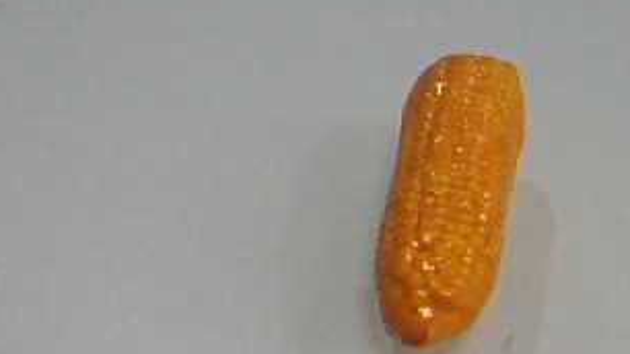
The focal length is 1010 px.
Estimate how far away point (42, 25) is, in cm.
47.5
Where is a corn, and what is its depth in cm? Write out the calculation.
Pixel: (460, 138)
Edge pixels: (391, 190), (504, 211)
Size in the image = √((504 − 391)² + (211 − 190)²) = 115 px
Actual size ≈ 3.6 cm
Depth = focal length × actual size ÷ size in the image = 1010 × 3.6 ÷ 115 = 31.6 cm
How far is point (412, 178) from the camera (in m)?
0.320
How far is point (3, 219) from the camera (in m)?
0.366
